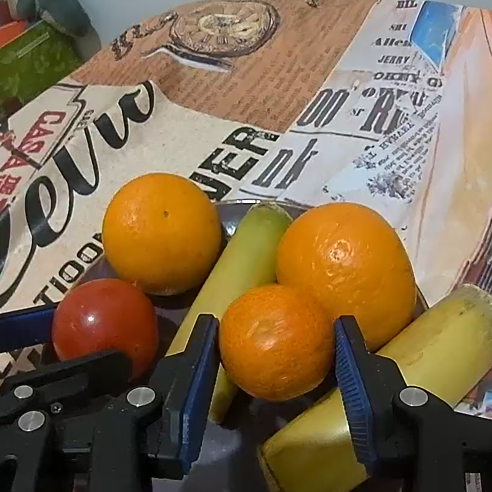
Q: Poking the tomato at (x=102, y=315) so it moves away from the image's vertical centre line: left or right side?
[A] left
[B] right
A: B
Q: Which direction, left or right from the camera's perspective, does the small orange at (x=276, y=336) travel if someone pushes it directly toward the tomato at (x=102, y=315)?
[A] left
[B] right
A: A
